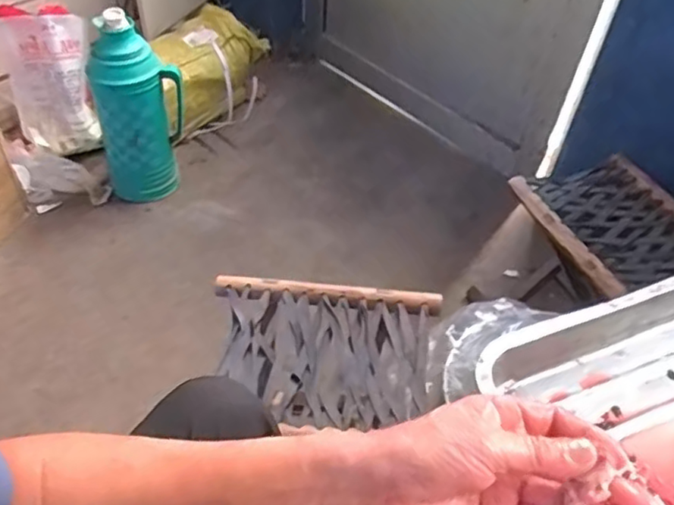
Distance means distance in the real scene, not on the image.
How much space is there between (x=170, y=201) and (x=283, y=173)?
261 millimetres

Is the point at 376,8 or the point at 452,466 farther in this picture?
the point at 376,8

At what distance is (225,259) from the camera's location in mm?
1203

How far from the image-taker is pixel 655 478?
41.1cm

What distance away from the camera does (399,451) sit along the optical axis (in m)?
0.31

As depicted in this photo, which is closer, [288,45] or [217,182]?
[217,182]

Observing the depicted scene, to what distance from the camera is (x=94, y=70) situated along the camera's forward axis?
45.34 inches

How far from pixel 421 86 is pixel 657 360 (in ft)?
3.65

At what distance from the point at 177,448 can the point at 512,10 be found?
1196mm

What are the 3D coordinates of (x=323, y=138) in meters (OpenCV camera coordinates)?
(-0.039, -0.269, 1.503)

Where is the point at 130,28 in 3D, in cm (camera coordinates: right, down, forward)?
(-38.1, -40.5, 113.3)

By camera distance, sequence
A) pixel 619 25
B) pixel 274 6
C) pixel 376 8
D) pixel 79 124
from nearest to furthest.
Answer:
pixel 619 25 → pixel 79 124 → pixel 376 8 → pixel 274 6

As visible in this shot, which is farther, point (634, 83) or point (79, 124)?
point (79, 124)

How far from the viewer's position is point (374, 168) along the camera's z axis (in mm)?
1434

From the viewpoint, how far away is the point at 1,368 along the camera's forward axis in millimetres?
1005

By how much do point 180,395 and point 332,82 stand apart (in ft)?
4.23

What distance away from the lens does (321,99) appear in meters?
1.62

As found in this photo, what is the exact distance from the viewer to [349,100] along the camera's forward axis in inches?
62.75

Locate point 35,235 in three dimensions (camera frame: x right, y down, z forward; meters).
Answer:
(-0.618, -0.034, 1.200)

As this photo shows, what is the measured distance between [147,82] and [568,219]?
0.79 m

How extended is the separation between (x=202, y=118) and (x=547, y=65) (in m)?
0.76

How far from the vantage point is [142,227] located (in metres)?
1.27

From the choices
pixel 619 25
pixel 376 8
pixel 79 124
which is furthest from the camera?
pixel 376 8
